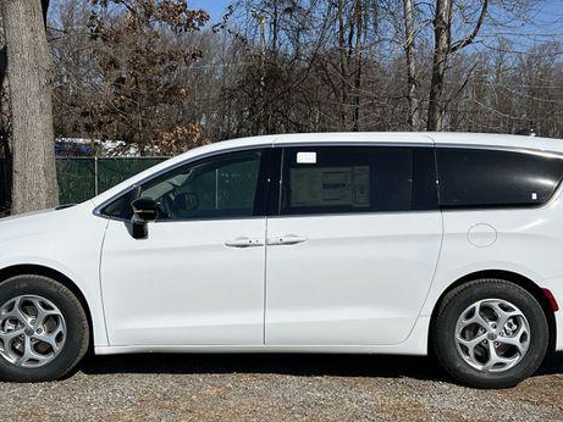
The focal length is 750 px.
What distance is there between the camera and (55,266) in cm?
534

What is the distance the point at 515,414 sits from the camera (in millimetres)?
4863

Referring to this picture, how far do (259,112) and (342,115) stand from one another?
101 inches

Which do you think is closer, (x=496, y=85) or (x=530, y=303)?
(x=530, y=303)

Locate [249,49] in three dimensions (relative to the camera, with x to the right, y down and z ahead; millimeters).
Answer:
(-684, -3480, 16366)

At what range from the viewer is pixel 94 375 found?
5.66 meters

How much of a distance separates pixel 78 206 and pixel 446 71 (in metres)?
8.25

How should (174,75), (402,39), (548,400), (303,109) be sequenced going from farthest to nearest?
(174,75) → (303,109) → (402,39) → (548,400)

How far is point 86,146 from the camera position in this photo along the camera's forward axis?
665 inches

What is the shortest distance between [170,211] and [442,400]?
234cm

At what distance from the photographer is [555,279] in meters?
5.30

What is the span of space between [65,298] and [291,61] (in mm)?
11122

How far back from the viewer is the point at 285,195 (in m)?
5.45

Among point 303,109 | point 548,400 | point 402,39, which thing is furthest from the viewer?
point 303,109

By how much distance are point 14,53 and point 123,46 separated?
9364mm

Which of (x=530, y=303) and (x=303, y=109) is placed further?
(x=303, y=109)

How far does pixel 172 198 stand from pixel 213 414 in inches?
63.8

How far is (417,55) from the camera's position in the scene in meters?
12.7

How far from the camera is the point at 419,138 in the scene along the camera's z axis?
5612 millimetres

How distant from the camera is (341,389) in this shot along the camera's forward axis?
5.33 metres

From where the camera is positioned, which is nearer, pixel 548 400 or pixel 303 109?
pixel 548 400

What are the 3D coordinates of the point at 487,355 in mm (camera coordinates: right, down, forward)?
(1474, 1033, 5344)

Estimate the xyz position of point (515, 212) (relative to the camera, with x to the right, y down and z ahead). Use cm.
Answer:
(167, 1, 536)
